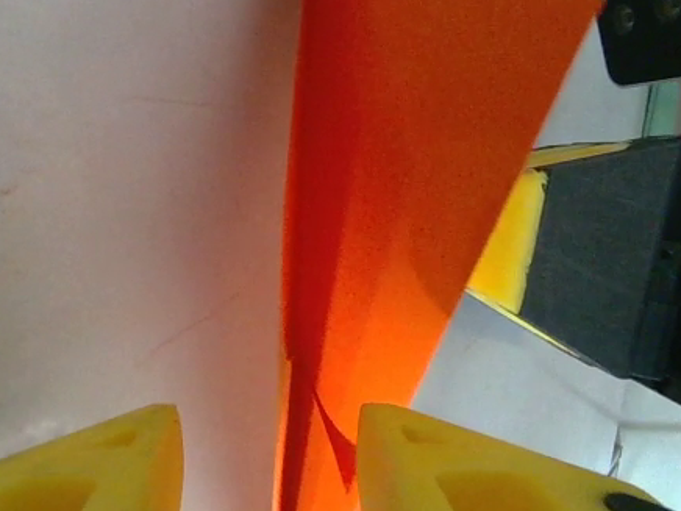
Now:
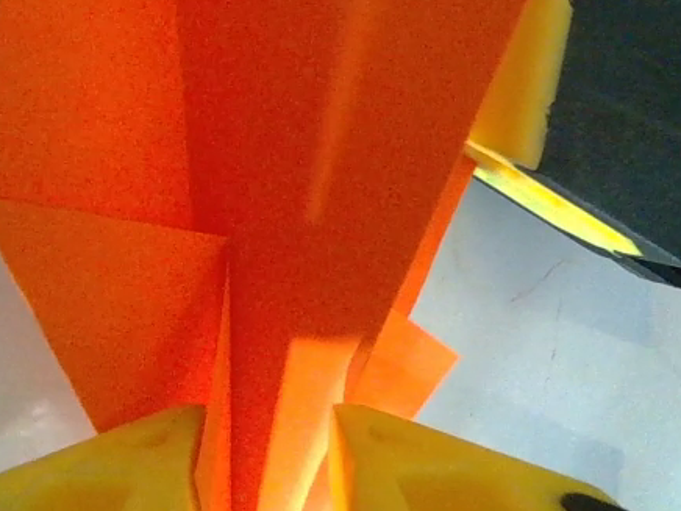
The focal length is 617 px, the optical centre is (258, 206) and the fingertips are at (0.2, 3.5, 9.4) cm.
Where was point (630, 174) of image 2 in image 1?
[581, 314]
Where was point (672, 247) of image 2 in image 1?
[608, 362]
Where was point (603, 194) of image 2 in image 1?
[564, 330]
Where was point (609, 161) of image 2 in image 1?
[568, 306]
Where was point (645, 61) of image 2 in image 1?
[591, 233]
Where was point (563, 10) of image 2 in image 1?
[538, 194]
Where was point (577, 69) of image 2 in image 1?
[547, 239]
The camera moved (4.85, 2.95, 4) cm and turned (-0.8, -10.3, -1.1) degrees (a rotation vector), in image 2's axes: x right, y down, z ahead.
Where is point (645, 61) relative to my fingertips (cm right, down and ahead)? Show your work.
Same point in image 1: (591, 233)
Lens distortion: small
With the camera's turn undone = (591, 233) rotated by (0.8, 10.3, 1.1) degrees = (751, 236)
Disparity in y = 236 - 61 = 175 px
Pixels from centre = 236 - 206 = 30 px
Depth = (focal length * move down - pixels from centre * move ahead) / disparity = (617 * 2.95 - 30 * 4) / 175 = (1820.15 - 120) / 175 = 1700.15 / 175 = 9.7 cm
Right of the camera = (x - centre x) * depth / focal length = (645 - 258) * 9.7 / 617 = 6.1 cm
Down from the camera = (y - centre y) * depth / focal length = (61 - 206) * 9.7 / 617 = -2.3 cm
From the fingertips = (right, down, depth) - fingertips = (6.1, -2.3, 9.7) - (0.2, 3.5, 9.4) = (5.9, -5.8, 0.3) cm
Between the fingers? no
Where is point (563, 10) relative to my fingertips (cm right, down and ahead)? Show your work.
Same point in image 1: (538, 194)
Lens distortion: small
With the camera's turn undone = (538, 194) rotated by (0.8, 10.3, 1.1) degrees = (686, 191)
Disparity in y = 191 - 10 = 181 px
Pixels from centre = 191 - 206 = -15 px
Depth = (focal length * move down - pixels from centre * move ahead) / disparity = (617 * 2.95 - (-15) * 4) / 181 = (1820.15 - (-60)) / 181 = 1880.15 / 181 = 10.4 cm
Right of the camera = (x - centre x) * depth / focal length = (563 - 258) * 10.4 / 617 = 5.1 cm
Down from the camera = (y - centre y) * depth / focal length = (10 - 206) * 10.4 / 617 = -3.3 cm
From the fingertips = (right, down, depth) - fingertips = (5.1, -3.3, 10.4) - (0.2, 3.5, 9.4) = (4.9, -6.8, 1.0) cm
Between the fingers? no
